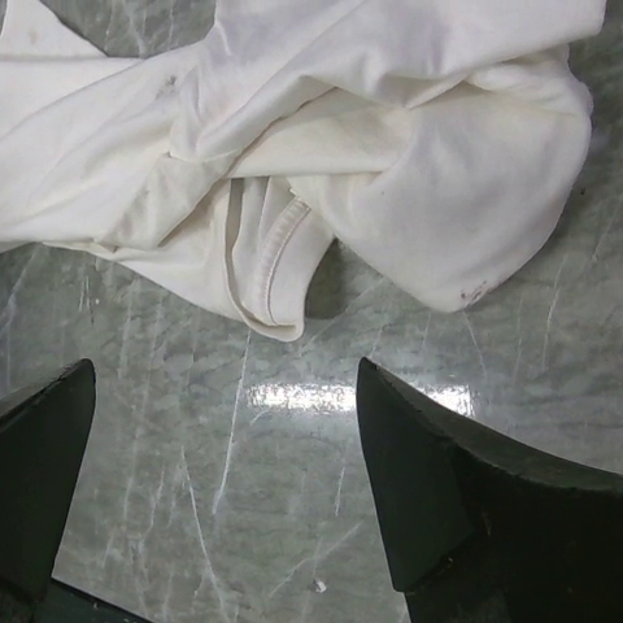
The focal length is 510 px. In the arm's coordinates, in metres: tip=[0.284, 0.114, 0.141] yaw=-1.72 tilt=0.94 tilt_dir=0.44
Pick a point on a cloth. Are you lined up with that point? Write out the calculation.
Cloth: at (417, 130)
Spot straight below the gripper: (394, 318)
Gap right in the image ~ 0.020 m
Gap up in the image ~ 0.081 m
Image right, in the arm's axes = (cos(yaw), sin(yaw)) = (cos(-1.72), sin(-1.72)) = (-0.149, -0.989)
Image up, in the arm's axes = (-sin(yaw), cos(yaw)) = (0.989, -0.149)
Move = gap right * image right + gap up * image up = 0.020 * (-0.149, -0.989) + 0.081 * (0.989, -0.149) = (0.077, -0.032) m
New position = tip + move = (0.284, 0.114) + (0.077, -0.032) = (0.361, 0.082) m
Distance to move = sqrt(0.077**2 + (-0.032)**2) = 0.083 m
Lined up (within 0.02 m)? 0.083 >= 0.02, so no
